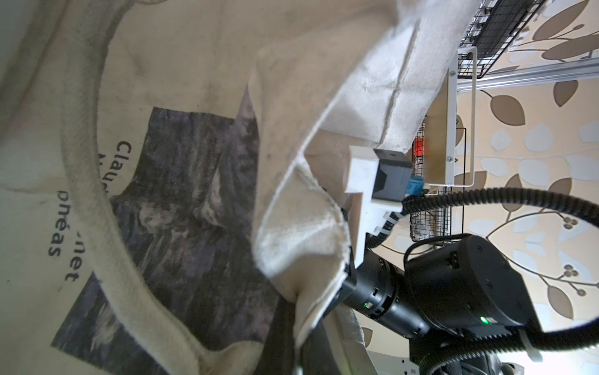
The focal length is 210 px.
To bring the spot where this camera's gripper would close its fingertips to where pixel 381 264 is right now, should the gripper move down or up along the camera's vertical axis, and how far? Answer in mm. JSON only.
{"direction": "down", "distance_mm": 24}

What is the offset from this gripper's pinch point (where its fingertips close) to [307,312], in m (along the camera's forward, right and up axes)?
(-0.017, 0.004, 0.008)

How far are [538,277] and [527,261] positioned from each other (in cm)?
4.7

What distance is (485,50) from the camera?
343 millimetres

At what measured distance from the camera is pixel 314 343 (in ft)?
0.21

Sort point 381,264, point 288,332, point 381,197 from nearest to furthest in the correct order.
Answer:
point 288,332, point 381,197, point 381,264

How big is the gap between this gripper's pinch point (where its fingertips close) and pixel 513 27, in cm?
45.9

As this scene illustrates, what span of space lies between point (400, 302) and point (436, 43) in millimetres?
210

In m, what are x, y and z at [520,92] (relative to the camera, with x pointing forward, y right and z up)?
(0.672, 0.714, 0.288)

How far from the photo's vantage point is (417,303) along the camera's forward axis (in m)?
0.21

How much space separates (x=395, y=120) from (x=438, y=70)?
1.62 inches

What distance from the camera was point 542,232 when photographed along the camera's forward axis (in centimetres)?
62.4

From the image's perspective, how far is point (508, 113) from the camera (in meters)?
0.68

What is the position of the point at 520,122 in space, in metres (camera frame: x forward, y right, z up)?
(0.665, 0.709, 0.197)

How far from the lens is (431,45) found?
0.449 feet

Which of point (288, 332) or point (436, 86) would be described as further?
point (436, 86)

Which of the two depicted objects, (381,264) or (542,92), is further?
(542,92)

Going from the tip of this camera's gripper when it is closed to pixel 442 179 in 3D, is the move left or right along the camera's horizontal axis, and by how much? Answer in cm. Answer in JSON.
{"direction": "right", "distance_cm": 23.4}

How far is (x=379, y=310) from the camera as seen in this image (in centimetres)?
21.3

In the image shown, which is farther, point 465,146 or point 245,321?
point 465,146

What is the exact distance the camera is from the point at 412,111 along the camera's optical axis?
0.17 meters

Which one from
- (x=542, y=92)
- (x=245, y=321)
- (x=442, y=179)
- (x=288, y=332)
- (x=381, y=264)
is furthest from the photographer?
(x=542, y=92)

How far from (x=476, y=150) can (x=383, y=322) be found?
2.458 feet

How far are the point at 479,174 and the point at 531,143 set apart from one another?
0.523ft

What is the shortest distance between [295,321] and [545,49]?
0.92 metres

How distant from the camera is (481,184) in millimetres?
691

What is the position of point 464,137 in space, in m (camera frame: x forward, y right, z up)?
(0.708, 0.562, 0.160)
